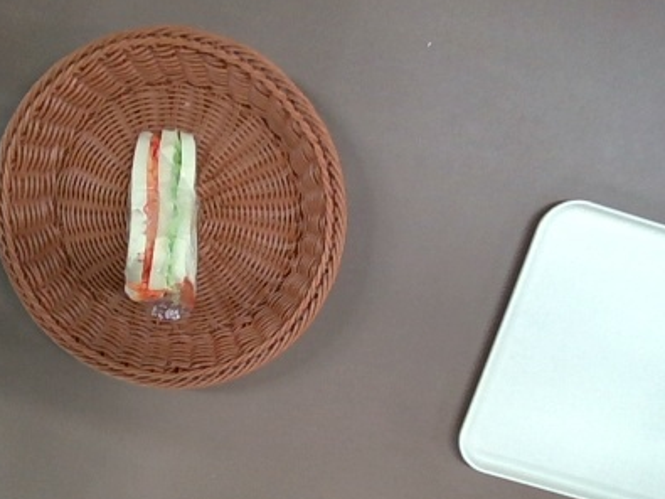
Locate the sandwich with one point. Write "skip" for anything that's not in the picture.

(165, 218)

Give the pixel coordinates of the tray. Write "skip" for anything that's not in the picture.

(659, 385)

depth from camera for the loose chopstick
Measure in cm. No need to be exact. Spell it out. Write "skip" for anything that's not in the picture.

skip

Can you tell if the spot at pixel (487, 275) is more than 30 centimetres away from the camera? Return a boolean.

True

